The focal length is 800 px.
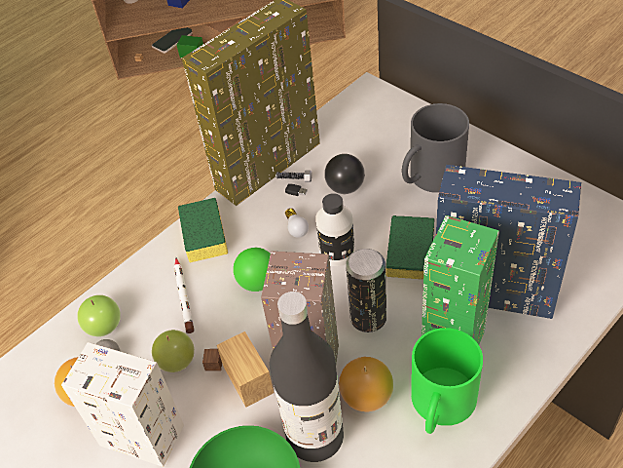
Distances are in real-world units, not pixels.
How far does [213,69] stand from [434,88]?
0.53 metres

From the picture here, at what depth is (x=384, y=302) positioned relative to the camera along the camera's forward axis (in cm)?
112.2

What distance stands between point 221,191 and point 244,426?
45.8 cm

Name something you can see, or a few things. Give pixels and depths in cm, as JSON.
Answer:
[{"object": "box", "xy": [125, 403], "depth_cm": 93.1}, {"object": "marker", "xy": [183, 297], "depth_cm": 121.3}, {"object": "block", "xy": [211, 360], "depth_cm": 112.5}, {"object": "sponge", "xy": [409, 246], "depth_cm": 122.2}]

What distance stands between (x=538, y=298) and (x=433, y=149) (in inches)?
11.27

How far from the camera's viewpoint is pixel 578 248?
1.23 m

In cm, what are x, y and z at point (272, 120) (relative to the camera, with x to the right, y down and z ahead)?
(-6.3, -18.3, 129.2)

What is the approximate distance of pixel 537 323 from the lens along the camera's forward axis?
1.15 metres

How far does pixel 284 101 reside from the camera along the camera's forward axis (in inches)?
50.80

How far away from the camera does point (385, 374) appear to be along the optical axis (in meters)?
1.05

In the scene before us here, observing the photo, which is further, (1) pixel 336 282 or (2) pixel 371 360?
(1) pixel 336 282

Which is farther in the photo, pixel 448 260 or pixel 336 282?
pixel 336 282

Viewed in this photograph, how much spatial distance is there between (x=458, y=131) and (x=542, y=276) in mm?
329

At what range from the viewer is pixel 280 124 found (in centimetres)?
131.3

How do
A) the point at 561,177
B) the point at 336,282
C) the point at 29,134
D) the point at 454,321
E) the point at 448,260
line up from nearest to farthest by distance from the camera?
the point at 448,260 → the point at 454,321 → the point at 336,282 → the point at 561,177 → the point at 29,134

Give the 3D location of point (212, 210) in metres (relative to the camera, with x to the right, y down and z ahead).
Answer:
(-0.160, -0.039, 1.295)

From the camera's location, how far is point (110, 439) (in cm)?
104.2

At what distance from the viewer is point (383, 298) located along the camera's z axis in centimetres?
111.1
